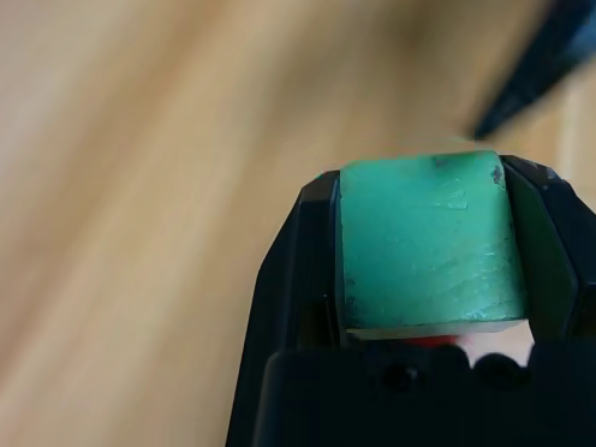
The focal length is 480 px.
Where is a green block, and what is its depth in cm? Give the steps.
Position in the image: (433, 268)
Edges: (424, 156), (436, 334)
Size in the image = √((436 − 424)² + (334 − 156)²) = 178 px
Physical size ≈ 4.6 cm
Depth = focal length × physical size ÷ size in the image = 480 × 4.6 ÷ 178 = 12.4 cm
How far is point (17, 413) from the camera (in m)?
0.191
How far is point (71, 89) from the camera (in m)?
0.266
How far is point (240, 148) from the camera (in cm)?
24.8
